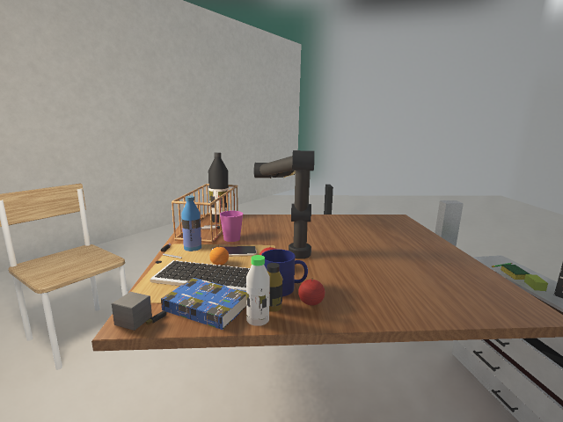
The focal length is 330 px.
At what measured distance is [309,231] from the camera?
1388mm

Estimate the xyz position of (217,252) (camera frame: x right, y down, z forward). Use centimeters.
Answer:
(-20.0, 13.1, 102.3)

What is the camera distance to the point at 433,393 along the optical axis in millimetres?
1548

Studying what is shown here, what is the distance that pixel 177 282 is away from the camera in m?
0.91

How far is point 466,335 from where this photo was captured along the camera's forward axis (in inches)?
29.46

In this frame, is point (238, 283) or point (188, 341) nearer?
point (188, 341)

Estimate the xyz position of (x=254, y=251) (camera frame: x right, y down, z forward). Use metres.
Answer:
(-0.094, 0.143, 1.139)

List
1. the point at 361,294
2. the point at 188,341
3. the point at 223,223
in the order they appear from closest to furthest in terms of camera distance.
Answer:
the point at 188,341
the point at 361,294
the point at 223,223

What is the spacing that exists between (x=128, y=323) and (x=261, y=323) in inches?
11.52

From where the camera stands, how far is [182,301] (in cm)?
77.3

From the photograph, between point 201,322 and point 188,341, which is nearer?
point 188,341

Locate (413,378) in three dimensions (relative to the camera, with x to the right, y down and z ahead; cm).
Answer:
(66.5, 84.2, 163.7)

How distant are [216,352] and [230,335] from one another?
4.013 feet

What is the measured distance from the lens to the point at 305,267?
2.904ft

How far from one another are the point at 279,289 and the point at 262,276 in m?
0.09

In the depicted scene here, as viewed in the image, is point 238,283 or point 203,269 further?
point 203,269

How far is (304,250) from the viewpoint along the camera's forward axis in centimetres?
110.2

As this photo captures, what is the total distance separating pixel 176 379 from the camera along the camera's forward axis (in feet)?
5.26

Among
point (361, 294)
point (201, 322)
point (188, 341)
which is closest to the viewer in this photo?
point (188, 341)

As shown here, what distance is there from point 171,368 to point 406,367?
122.5cm

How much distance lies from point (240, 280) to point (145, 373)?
110.4cm

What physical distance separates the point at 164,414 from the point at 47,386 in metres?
0.62

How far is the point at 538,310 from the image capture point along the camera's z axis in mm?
827
